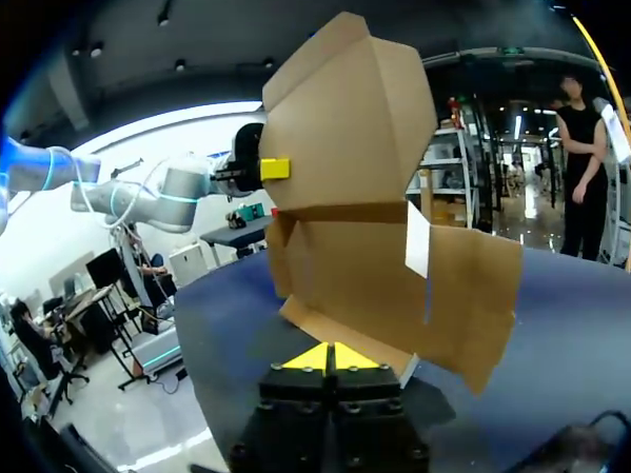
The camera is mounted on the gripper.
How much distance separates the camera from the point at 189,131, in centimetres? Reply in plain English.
Relative to the camera, the point at 189,131 sits at a depth of 260.2 centimetres.
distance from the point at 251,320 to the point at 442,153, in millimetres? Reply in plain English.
Going straight from the point at 251,320 to the point at 442,153 covers 2801 millimetres.
